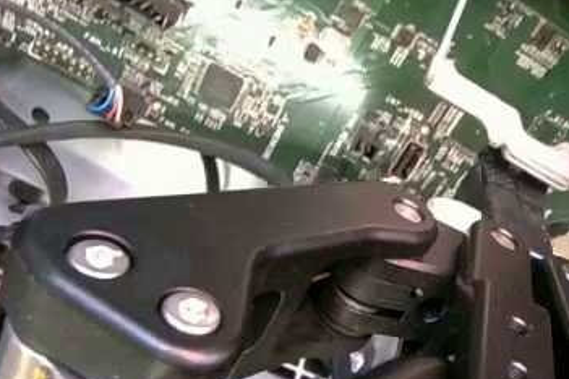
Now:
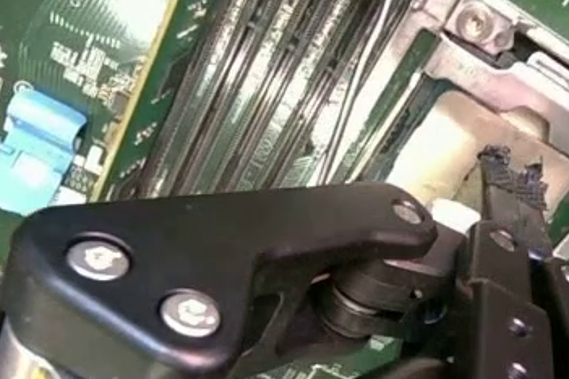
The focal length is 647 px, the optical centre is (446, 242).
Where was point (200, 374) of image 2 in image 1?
on the gripper
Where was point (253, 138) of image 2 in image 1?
out of view
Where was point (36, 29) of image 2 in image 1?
out of view
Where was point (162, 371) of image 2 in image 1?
on the gripper
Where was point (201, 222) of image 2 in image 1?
on the gripper
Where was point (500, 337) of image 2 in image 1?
on the gripper
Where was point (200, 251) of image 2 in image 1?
on the gripper
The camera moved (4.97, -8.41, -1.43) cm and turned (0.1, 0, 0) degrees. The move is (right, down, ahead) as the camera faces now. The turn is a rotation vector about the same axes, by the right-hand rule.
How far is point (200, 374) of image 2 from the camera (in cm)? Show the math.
In image 1: it moves with the camera, so can't triangulate
Estimated depth ≈ 6.6 cm
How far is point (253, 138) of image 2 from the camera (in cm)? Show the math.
In image 1: out of view, so can't triangulate
Estimated depth ≈ 16.6 cm
